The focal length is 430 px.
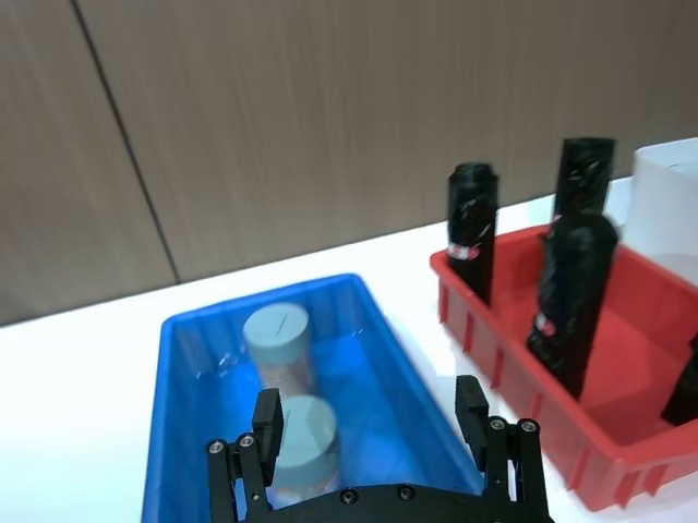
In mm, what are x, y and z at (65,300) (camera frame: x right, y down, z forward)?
(-340, 53, 508)

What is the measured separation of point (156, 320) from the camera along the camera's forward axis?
0.487m

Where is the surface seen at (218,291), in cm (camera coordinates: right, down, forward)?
(-16.2, 4.3, 52.6)

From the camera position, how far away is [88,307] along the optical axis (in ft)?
1.702

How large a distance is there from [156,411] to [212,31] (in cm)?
35.9

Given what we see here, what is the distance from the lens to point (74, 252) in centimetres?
48.4

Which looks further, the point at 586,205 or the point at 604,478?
the point at 586,205

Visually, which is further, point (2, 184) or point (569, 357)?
point (2, 184)

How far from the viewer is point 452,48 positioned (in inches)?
20.15

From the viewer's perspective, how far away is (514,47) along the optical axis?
0.536 metres

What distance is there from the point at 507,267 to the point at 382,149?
0.707 feet

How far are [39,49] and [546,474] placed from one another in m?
0.551

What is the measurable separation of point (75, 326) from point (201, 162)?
0.237m

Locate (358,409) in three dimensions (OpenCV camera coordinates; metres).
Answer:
(0.006, 0.127, 0.355)

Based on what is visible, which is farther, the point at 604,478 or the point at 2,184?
the point at 2,184

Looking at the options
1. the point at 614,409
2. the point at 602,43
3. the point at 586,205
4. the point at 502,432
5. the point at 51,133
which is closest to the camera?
the point at 502,432

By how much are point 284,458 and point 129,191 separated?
0.368m

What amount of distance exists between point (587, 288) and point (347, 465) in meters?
0.207

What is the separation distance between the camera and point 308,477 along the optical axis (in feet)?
0.762

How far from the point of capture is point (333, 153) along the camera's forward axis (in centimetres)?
52.7

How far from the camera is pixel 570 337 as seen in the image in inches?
10.95

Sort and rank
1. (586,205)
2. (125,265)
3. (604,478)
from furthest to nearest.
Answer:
1. (125,265)
2. (586,205)
3. (604,478)

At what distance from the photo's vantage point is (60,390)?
1.337 feet
